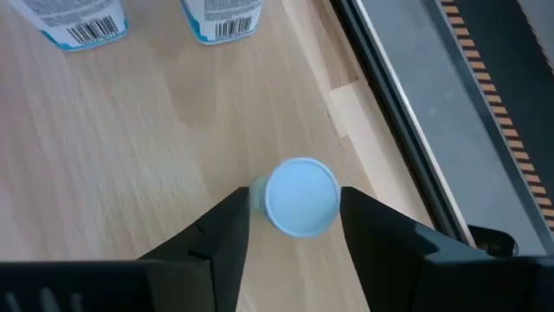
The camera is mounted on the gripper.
### Checking: how far is the tiny pale-capped bottle at <301, 195> from my camera right now in m?
0.098 m.

### What width must the gripper clear to close on the tiny pale-capped bottle at <301, 195> in m?
0.027 m.

